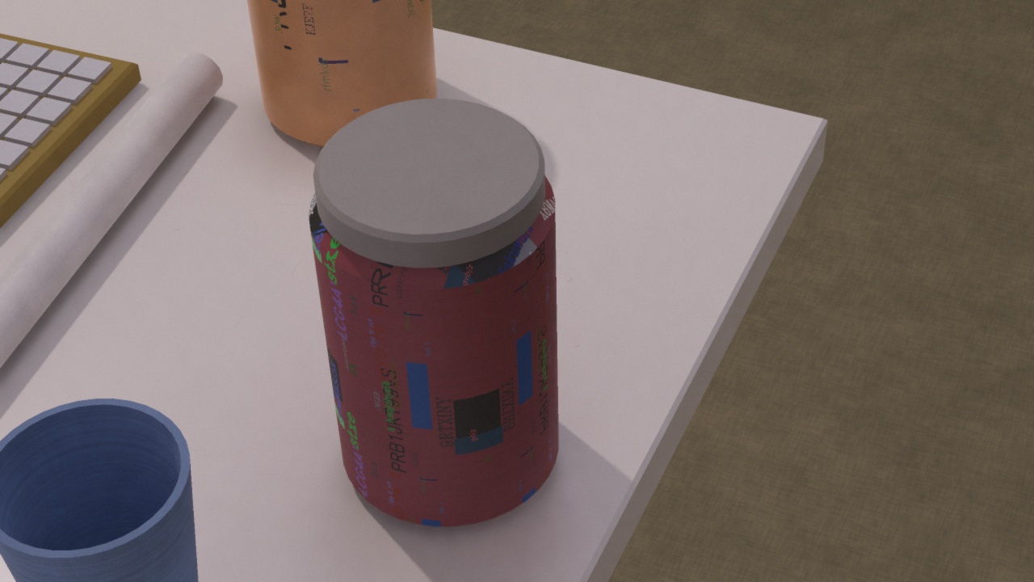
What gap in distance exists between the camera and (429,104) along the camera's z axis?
24.36 inches

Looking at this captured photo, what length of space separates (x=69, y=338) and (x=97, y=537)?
0.518 feet

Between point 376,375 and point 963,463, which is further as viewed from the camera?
point 963,463

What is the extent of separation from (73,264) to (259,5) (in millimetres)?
151

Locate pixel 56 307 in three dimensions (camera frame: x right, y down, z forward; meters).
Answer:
(-0.208, 0.007, 0.765)

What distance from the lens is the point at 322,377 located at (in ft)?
2.388

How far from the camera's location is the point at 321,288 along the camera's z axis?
0.609 meters

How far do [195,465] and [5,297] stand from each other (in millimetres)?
121

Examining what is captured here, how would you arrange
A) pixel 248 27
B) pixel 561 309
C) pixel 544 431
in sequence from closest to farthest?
pixel 544 431, pixel 561 309, pixel 248 27

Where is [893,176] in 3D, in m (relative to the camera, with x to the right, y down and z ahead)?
(0.418, -0.127, 1.879)

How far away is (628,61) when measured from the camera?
2057 mm

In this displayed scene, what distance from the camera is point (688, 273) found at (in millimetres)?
771

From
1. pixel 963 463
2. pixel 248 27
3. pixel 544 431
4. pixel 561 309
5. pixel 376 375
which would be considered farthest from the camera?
pixel 963 463

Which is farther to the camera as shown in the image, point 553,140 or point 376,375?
point 553,140

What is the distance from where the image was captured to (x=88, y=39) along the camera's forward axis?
0.927 m

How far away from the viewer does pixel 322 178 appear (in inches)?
23.16

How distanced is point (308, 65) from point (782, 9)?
141.6cm

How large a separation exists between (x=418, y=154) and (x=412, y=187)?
0.060 feet

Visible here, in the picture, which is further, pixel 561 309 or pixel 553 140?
pixel 553 140

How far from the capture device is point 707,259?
778 mm

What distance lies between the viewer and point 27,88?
86.4 centimetres

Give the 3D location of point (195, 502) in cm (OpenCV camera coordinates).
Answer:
(-12.9, 8.4, 67.7)

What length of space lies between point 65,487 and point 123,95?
334 mm
